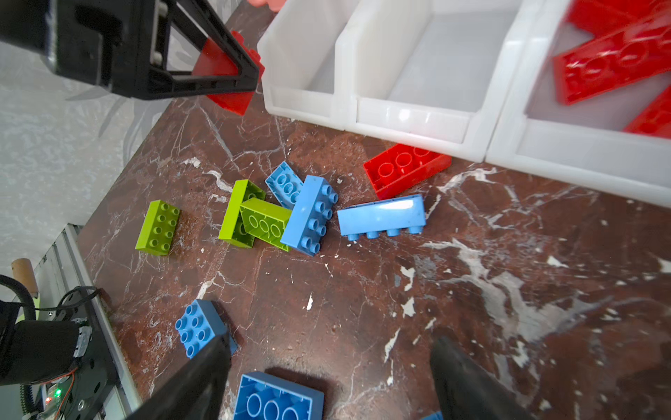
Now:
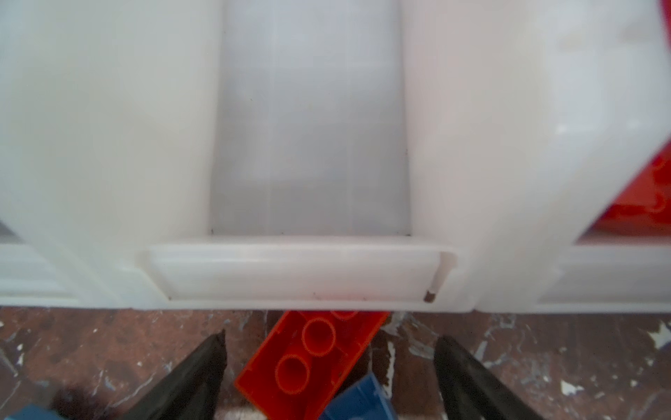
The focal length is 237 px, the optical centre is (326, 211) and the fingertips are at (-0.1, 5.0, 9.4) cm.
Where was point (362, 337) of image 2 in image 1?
[424, 162]
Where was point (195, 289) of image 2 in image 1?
[366, 119]
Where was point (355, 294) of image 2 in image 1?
[428, 135]
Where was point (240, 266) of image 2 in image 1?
[387, 109]
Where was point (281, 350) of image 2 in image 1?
[385, 160]
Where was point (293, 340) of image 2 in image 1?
[391, 157]
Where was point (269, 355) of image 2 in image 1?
[379, 160]
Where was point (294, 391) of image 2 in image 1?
[384, 176]
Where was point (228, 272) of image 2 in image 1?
[381, 112]
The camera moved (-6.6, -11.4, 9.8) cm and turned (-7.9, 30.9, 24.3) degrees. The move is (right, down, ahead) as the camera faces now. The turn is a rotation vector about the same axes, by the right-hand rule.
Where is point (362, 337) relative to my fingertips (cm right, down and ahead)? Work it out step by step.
Same point in image 1: (424, 162)
Lens distortion: small
Corrected for the turn = (424, 162) rotated by (7.9, -30.9, -24.3) degrees = (260, 121)
Disparity in y = 121 − 337 = -216 px
Pixels from centre = 121 − 211 = -90 px
Depth = (focal length × move down − pixels from centre × move ahead) / disparity = (237 × (-11.4) − (-90) × 9.8) / (-216) = (-2701.8 − (-882)) / (-216) = -1819.8 / (-216) = 8.4 cm
Right of the camera ≈ 1.3 cm
Down from the camera ≈ 4.2 cm
From the fingertips = (right, down, depth) − fingertips = (1.3, 4.2, 8.4) − (-0.1, 5.0, 9.4) = (1.4, -0.8, -1.0) cm
Would closing now pinch that exact spot? maybe
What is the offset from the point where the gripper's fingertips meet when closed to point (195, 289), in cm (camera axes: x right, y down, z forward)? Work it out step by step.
Same point in image 1: (366, 119)
Lens distortion: small, but non-square pixels can throw off triangulation
Estimated depth ≈ 8.1 cm
Right of the camera ≈ -4.5 cm
Down from the camera ≈ 2.5 cm
From the fingertips = (right, down, depth) − fingertips = (-4.5, 2.5, 8.1) − (-0.1, 5.0, 9.4) = (-4.4, -2.5, -1.3) cm
Would closing now pinch that exact spot? no
